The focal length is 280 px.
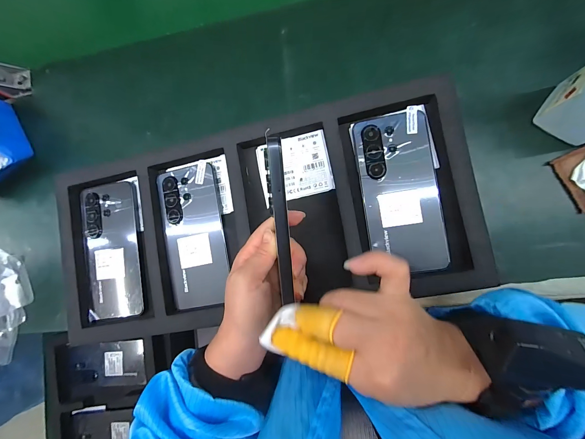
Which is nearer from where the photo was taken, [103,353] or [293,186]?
[293,186]

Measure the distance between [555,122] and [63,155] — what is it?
0.600 meters

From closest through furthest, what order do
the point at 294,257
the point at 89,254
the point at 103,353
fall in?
the point at 294,257, the point at 89,254, the point at 103,353

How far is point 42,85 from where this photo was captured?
420 mm

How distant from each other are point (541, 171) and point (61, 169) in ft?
1.946

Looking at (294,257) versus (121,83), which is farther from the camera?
(121,83)

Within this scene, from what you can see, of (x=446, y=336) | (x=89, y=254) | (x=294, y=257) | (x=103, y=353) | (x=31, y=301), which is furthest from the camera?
(x=103, y=353)

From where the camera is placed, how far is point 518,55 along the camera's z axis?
30.8cm

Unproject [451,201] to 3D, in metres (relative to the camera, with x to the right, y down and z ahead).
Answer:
(0.161, -0.018, 0.278)

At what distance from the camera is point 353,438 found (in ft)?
0.626

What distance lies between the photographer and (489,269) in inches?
10.47

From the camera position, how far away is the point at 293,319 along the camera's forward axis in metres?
0.203

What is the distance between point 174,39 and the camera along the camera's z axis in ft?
1.245

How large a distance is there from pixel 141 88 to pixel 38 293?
327mm

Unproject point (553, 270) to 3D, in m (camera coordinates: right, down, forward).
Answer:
(0.267, 0.052, 0.282)

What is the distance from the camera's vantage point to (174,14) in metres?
1.283

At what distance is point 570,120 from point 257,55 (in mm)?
341

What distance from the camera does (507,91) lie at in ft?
0.988

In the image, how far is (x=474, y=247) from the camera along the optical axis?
26.8 cm

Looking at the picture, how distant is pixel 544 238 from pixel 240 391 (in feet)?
1.123

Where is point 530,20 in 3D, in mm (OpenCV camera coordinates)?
(268, -224, 310)

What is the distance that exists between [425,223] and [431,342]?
0.138m

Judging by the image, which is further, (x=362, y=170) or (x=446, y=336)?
(x=362, y=170)
